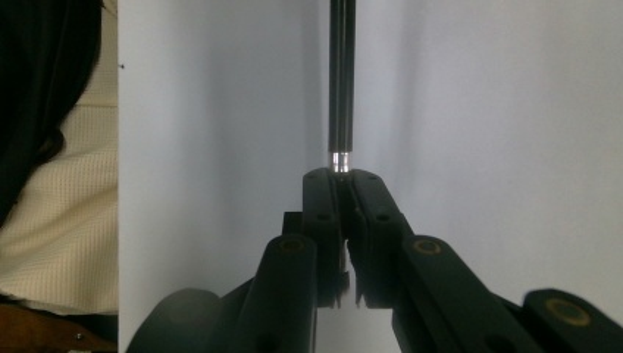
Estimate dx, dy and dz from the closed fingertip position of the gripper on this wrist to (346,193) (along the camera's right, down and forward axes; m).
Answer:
(0.001, -0.001, -0.020)

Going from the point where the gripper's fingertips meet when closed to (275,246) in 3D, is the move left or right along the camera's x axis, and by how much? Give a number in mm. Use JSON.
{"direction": "left", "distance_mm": 17}

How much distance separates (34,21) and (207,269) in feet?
0.656

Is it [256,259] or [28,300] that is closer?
[256,259]

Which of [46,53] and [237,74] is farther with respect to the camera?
[46,53]

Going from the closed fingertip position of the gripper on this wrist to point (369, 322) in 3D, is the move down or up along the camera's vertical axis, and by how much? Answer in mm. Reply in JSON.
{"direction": "down", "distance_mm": 61}

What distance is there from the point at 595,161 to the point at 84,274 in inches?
11.18

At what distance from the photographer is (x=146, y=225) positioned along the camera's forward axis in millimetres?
153

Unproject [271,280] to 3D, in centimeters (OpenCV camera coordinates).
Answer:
(-0.7, 1.9, 5.9)

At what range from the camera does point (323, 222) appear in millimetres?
75

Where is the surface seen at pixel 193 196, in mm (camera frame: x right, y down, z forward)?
(-55, 10, 150)

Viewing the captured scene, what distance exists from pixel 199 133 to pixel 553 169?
0.513 feet

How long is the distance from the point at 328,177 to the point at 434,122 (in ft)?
0.230

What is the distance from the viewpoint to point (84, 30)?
21.7cm

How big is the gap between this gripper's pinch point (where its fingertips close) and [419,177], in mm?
49

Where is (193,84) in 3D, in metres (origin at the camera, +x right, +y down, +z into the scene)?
(-0.054, -0.042, 0.147)

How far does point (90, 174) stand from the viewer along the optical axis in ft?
0.704

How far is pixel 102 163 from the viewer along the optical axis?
21.6 cm

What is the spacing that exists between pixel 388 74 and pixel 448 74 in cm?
2.5

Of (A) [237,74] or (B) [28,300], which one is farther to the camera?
(B) [28,300]

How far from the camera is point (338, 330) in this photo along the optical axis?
149 mm

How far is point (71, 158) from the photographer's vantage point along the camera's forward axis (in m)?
0.212

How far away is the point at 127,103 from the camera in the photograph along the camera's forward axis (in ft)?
0.491

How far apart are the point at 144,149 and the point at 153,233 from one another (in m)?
0.040

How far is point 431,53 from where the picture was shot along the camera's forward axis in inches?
5.38
